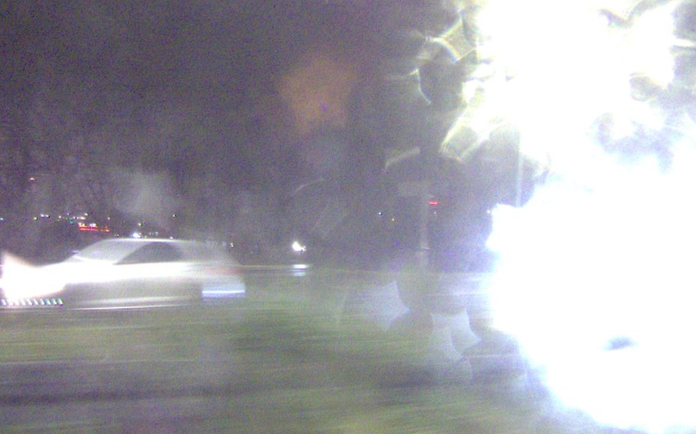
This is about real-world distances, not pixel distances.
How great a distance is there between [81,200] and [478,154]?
3253 cm

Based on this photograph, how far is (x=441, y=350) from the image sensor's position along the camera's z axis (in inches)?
184

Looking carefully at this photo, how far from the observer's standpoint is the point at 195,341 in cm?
369

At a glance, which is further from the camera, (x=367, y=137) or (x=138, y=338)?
(x=367, y=137)

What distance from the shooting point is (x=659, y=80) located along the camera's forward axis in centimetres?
683

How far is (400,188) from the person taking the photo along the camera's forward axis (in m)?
23.4

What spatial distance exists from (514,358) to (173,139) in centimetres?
1580

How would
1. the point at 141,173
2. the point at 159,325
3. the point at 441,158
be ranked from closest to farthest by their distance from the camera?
the point at 159,325
the point at 141,173
the point at 441,158

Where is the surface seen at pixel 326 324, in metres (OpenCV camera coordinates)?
(-0.14, 0.62, 4.14)

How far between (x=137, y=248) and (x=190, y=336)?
27.7ft

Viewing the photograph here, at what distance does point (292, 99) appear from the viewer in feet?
64.4

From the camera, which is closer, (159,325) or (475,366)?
(159,325)

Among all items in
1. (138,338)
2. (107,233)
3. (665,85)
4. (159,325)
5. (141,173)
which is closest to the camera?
(138,338)

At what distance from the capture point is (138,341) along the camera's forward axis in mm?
3507

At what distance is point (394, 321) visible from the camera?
16.4 feet

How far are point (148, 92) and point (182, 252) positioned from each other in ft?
30.9

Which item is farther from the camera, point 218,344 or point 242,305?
point 242,305

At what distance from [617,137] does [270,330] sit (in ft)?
15.3

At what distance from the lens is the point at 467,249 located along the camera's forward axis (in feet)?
100

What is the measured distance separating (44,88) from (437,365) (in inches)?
927

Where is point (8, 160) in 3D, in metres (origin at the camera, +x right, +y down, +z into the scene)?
(-17.06, -2.75, 33.38)

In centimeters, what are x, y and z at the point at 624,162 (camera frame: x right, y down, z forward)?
(262, -49, 711)

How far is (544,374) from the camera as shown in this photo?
18.0 feet
